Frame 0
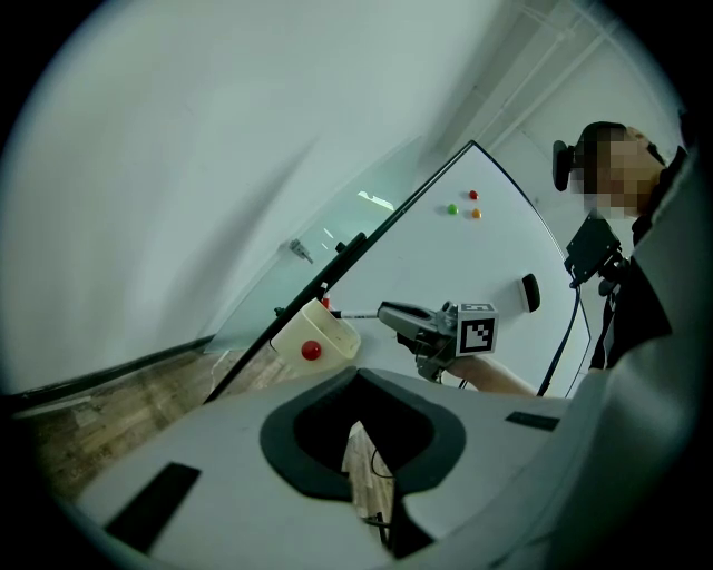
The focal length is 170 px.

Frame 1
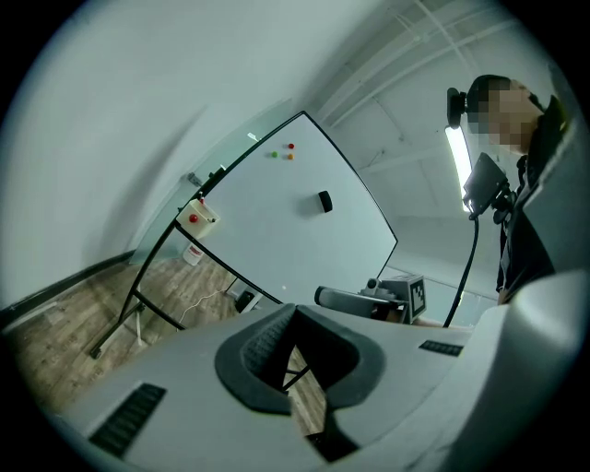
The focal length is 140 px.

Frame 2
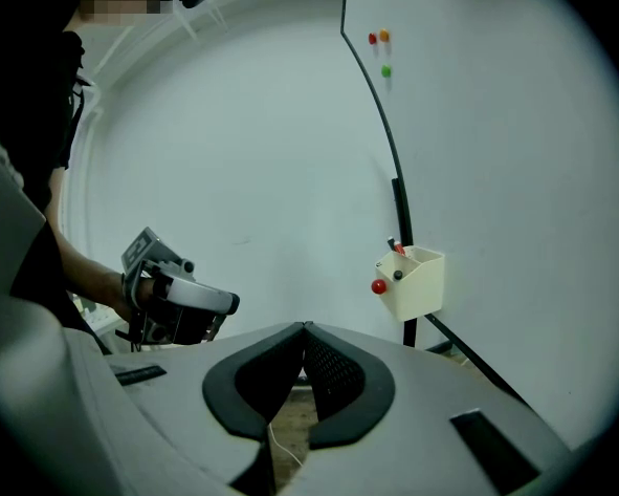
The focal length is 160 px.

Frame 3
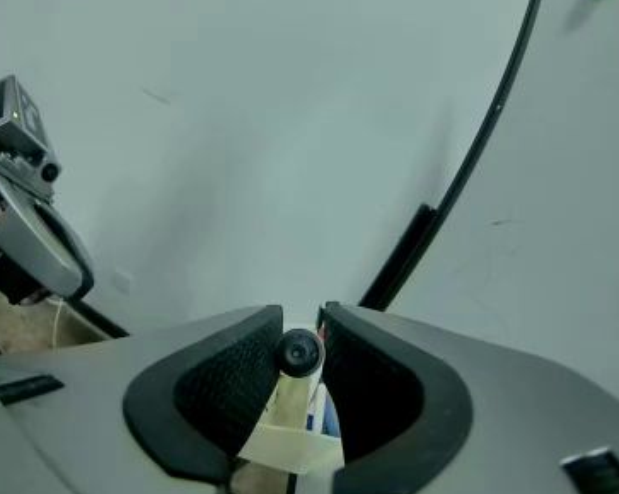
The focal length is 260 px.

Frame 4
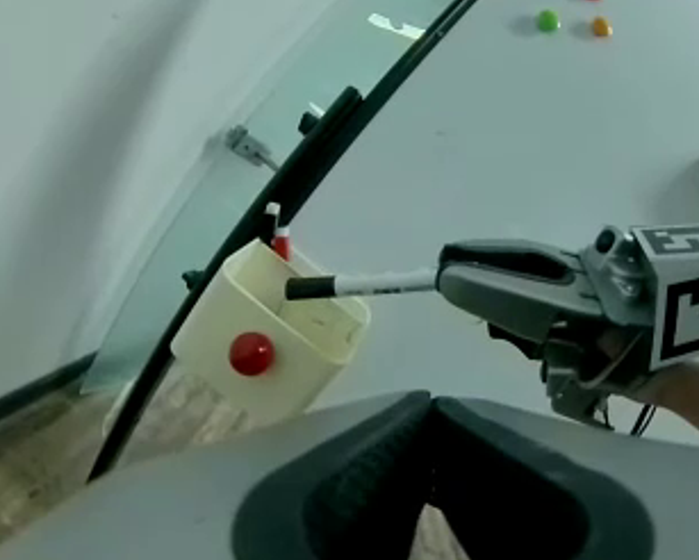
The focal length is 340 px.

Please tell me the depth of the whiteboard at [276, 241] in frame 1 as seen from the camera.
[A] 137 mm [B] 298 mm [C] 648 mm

[C] 648 mm

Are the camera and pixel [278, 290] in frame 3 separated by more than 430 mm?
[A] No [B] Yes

[B] Yes

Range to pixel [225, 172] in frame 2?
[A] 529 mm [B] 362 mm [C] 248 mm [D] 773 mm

[D] 773 mm

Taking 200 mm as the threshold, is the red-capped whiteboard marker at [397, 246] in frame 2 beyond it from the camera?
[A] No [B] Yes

[B] Yes

